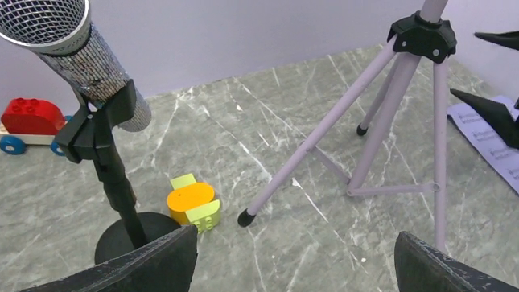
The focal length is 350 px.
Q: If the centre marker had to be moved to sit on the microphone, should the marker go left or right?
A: Left.
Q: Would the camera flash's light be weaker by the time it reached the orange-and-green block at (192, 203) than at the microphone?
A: Yes.
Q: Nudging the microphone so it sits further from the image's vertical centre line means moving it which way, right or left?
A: Left.
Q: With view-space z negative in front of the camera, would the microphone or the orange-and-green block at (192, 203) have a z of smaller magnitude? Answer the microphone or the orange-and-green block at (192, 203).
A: The microphone.
